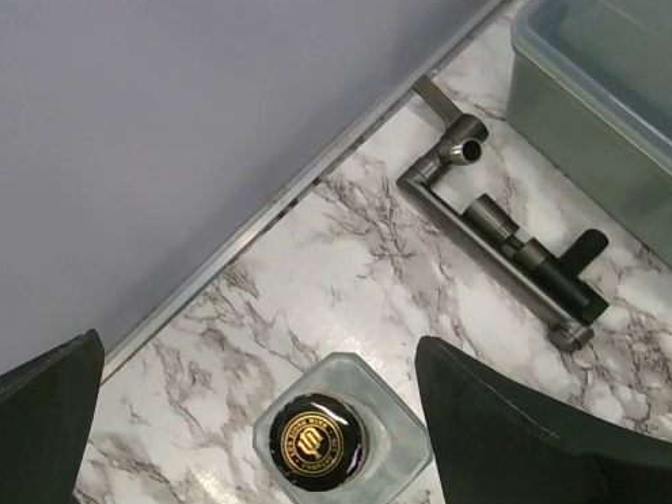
<question>Would a finger opening of 0.07m be too small for the black cap located at [315, 434]?
(a) No
(b) Yes</question>
<answer>a</answer>
<question>Relative to the bare marble, is the black cap located at [315, 434] farther from or closer to the camera?
(a) closer
(b) farther</question>
<answer>a</answer>
<question>On screen, must the black cap located at [315, 434] move down or up to reach the bare marble?
(a) up
(b) down</question>
<answer>a</answer>
